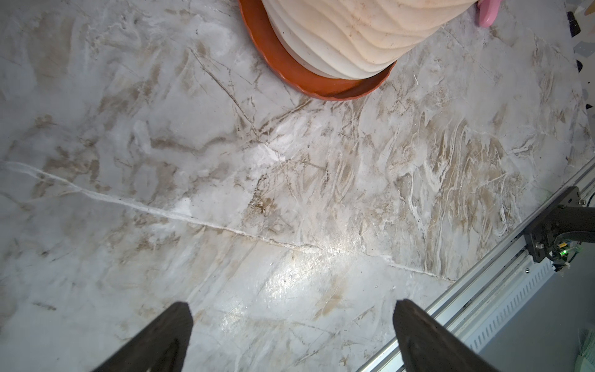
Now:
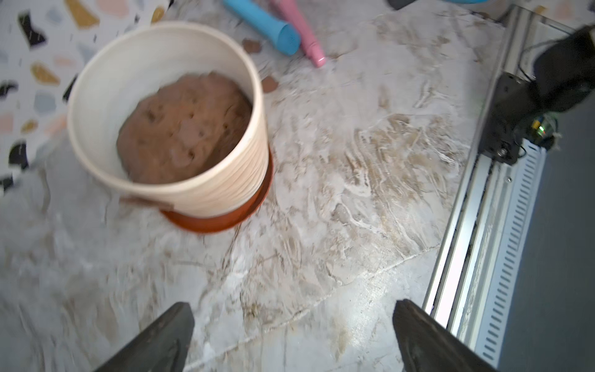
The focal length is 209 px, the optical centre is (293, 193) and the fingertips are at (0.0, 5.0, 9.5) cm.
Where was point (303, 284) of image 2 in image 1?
[331, 222]
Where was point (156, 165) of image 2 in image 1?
out of view
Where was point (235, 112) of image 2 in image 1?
out of view
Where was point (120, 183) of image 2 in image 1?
out of view
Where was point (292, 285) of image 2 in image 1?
[320, 214]
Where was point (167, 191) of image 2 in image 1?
out of view
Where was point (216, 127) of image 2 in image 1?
out of view
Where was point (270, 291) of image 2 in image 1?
[294, 201]
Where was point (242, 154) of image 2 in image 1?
out of view
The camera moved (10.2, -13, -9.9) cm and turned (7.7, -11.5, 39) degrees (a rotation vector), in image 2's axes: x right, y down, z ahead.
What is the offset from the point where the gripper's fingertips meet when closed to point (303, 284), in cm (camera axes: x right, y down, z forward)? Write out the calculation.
Match in image 1: (331, 222)
Lens distortion: small
Without the rotation = (331, 222) rotated by (-7.7, 11.5, -39) degrees = (395, 204)
Parallax in x = 395 - 303 = 92 px
Pixels from centre = 395 - 293 = 102 px
Depth = (focal length * move right - pixels from centre * move ahead) / parallax = (209 * 10.2 - 102 * (-9.9)) / 92 = (2131.8 - (-1009.8)) / 92 = 3141.6 / 92 = 34.1 cm
Right of the camera ≈ 1.7 cm
Down from the camera ≈ 13.9 cm
From the fingertips = (right, down, depth) - fingertips = (1.7, 13.9, 34.1) - (0.0, 5.0, 9.5) = (1.7, 8.9, 24.6) cm
Between the fingers? no
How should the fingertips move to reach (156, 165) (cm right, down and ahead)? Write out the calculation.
Match in image 1: out of view, so can't triangulate
Depth ≈ 26.7 cm
Right of the camera ≈ -17.6 cm
Down from the camera ≈ -3.4 cm
From the fingertips = (right, down, depth) - fingertips = (-17.6, -3.4, 26.7) - (0.0, 5.0, 9.5) = (-17.6, -8.4, 17.2) cm
Between the fingers? no
